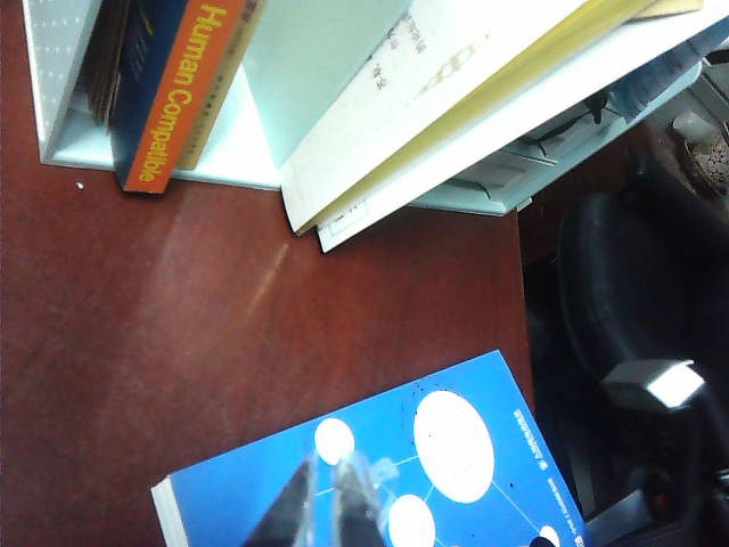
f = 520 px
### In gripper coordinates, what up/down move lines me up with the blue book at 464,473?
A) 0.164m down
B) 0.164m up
A) 0.164m down

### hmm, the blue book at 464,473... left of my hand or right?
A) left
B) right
B) right

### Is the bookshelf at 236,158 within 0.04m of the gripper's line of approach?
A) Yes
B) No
B) No

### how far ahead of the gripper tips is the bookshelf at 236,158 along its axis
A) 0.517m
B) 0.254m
B) 0.254m

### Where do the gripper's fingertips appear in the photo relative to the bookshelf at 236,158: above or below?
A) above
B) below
B) below

